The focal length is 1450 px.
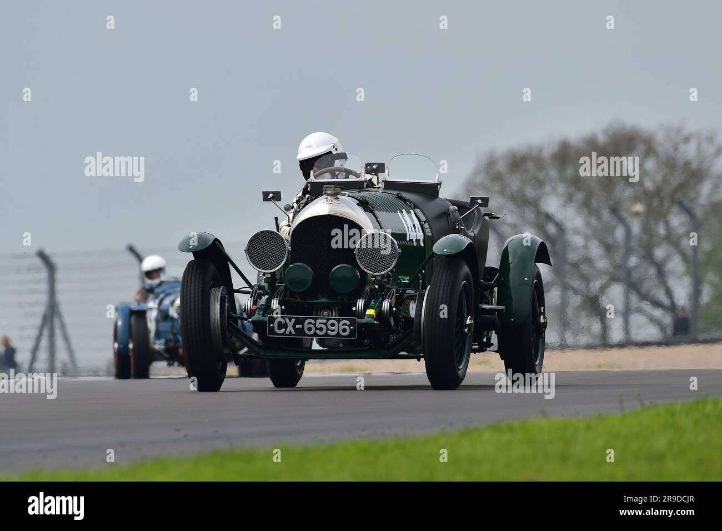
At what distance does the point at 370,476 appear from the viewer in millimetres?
5418

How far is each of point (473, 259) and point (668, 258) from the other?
1453 centimetres

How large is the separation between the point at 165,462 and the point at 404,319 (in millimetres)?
6721

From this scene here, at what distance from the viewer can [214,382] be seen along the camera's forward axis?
12.7 meters

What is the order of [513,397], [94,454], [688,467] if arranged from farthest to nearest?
[513,397] > [94,454] > [688,467]

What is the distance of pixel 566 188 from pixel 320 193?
90.5 ft

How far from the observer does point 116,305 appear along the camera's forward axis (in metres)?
19.2

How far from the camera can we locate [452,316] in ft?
38.4

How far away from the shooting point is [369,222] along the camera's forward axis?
496 inches

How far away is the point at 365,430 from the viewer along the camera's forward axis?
7.81 metres

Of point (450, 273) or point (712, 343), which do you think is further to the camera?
point (712, 343)

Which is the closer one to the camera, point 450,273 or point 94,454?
point 94,454

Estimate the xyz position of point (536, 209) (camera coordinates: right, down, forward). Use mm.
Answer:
(4858, -1563, 40094)

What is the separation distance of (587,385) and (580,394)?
2005 mm

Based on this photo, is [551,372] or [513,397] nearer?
[513,397]

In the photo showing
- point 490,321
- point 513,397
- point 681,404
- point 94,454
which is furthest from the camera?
point 490,321

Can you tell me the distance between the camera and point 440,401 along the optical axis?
34.2ft

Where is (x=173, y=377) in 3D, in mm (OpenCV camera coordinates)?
(-2562, 1530, 19766)

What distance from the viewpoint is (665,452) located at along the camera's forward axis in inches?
242

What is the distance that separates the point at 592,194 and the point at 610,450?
3299 cm

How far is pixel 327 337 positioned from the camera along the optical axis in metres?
12.1

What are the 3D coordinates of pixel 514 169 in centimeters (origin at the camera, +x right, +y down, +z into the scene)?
(457, -287, 4303)

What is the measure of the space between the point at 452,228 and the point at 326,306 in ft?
6.45
